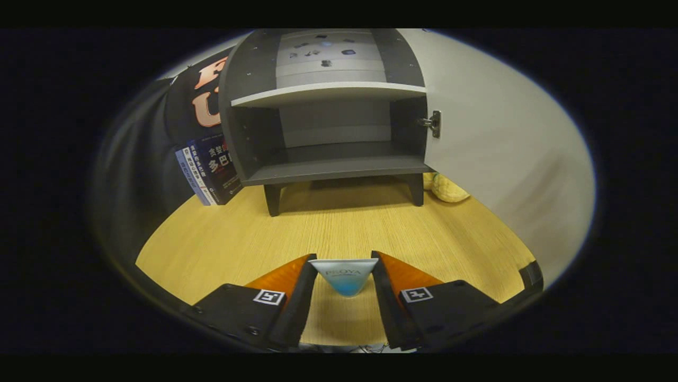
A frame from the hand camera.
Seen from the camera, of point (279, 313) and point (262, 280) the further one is point (262, 280).
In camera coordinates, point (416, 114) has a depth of thirty-two centimetres.
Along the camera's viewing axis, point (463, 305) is five centimetres out.
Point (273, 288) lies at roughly nine centimetres from the camera.
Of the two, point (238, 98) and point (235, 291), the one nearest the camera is point (235, 291).
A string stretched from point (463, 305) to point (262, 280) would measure twelve centimetres.
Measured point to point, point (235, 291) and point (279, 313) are three centimetres apart.
